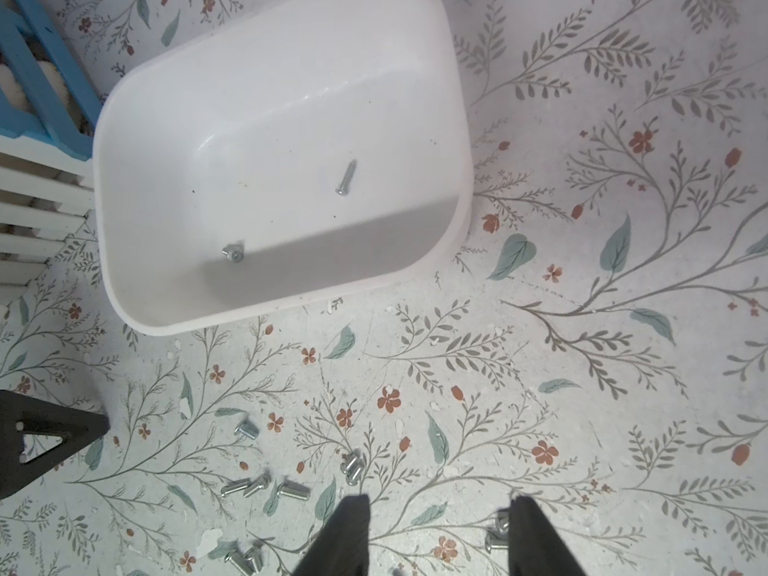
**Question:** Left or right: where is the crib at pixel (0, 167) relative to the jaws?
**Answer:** left

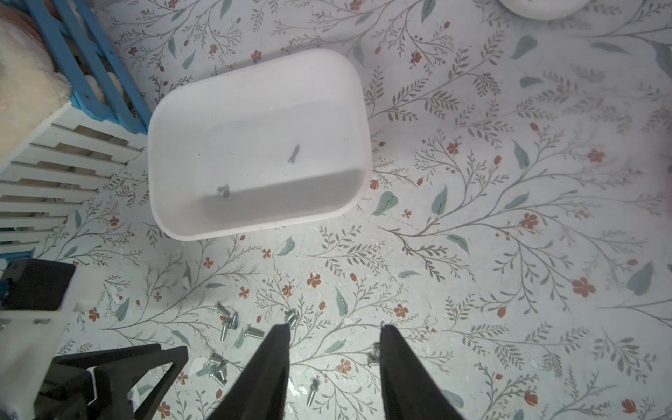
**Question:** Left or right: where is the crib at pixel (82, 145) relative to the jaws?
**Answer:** left

